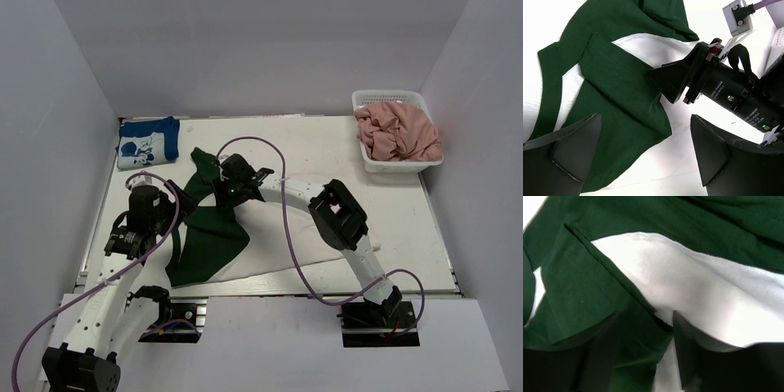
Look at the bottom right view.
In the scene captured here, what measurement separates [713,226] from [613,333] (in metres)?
0.105

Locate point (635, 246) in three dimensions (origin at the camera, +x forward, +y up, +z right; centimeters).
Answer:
(14.7, 4.6, -1.7)

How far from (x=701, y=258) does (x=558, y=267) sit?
153mm

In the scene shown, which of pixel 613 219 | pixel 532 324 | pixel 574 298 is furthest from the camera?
pixel 532 324

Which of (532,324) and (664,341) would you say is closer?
(664,341)

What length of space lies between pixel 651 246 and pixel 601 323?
78mm

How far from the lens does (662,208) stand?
0.402 ft

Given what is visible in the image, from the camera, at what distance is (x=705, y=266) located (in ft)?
0.428

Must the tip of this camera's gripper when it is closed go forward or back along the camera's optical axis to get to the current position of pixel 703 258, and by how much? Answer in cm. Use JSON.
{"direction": "back", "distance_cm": 2.1}

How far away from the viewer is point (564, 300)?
0.590 ft

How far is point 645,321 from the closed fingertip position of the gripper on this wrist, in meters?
0.012

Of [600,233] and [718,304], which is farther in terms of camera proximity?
[600,233]

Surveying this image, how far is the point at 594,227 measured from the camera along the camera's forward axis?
0.513 feet

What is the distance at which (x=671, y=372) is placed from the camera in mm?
168

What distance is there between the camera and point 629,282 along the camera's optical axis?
0.156m

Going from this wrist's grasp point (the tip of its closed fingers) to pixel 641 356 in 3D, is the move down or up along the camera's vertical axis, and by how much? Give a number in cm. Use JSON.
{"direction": "down", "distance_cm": 4.4}

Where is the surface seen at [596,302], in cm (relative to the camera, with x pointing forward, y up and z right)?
(16.8, -0.6, -6.0)

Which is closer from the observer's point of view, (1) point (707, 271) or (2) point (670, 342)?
(1) point (707, 271)

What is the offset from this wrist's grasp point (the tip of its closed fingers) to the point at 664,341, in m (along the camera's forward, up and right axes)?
(0.006, -0.027, 0.017)

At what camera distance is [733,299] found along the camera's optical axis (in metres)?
0.130

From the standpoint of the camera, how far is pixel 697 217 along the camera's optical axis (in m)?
0.118

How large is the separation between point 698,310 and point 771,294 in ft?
0.184

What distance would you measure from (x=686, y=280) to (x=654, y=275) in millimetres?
29

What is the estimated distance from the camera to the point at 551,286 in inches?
7.16

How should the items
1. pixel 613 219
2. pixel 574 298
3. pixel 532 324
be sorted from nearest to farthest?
pixel 613 219, pixel 574 298, pixel 532 324

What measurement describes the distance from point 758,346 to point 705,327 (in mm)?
114

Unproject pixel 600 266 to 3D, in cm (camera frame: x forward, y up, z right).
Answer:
(16.3, 3.1, -5.4)
